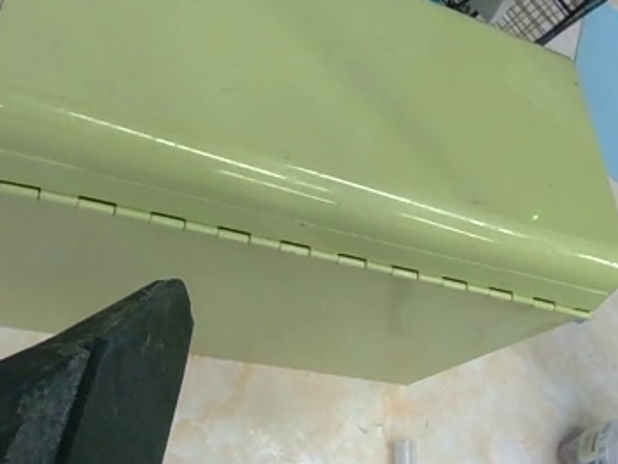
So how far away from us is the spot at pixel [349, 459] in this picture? Its depth is about 46 cm.
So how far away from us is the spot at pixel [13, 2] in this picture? Its depth is about 26 cm.
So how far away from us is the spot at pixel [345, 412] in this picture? Its depth is about 47 cm.
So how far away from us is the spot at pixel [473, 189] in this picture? Its depth is about 31 cm.
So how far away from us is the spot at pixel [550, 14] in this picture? Its depth is about 70 cm.
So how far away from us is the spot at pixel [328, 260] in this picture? Its depth is about 30 cm.
